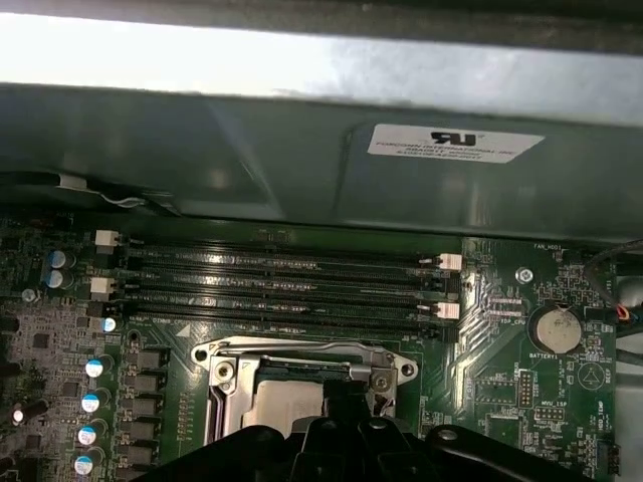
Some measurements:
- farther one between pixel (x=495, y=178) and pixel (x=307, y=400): pixel (x=307, y=400)
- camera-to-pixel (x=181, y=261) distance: 18.4 cm
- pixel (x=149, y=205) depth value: 18.0 cm
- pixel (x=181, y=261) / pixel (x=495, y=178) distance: 13.9 cm
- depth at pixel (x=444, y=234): 18.5 cm
